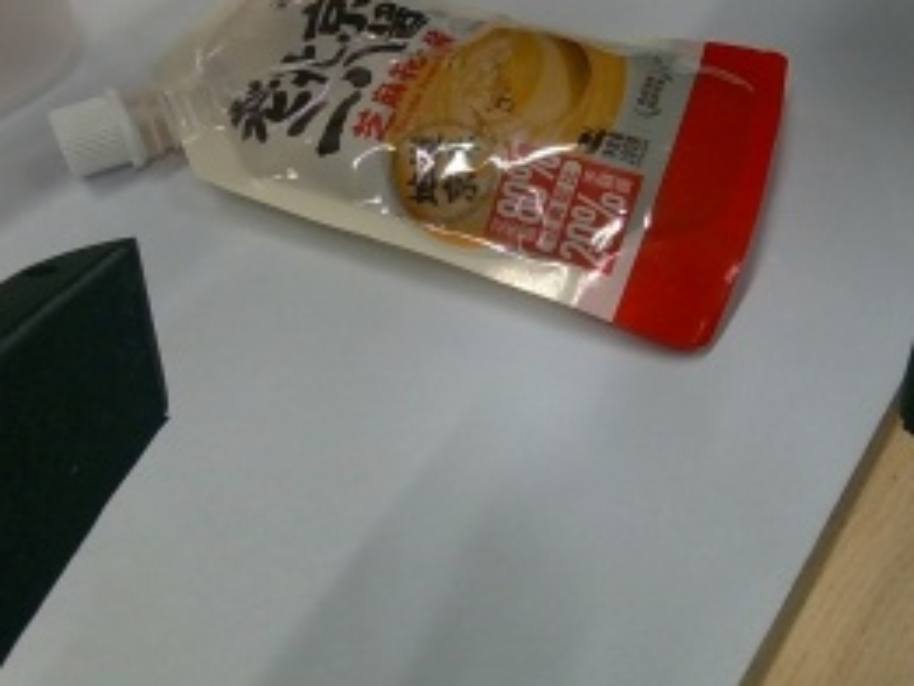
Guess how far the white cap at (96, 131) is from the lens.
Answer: Approx. 182 millimeters
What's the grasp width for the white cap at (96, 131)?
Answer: Approx. 19 millimeters
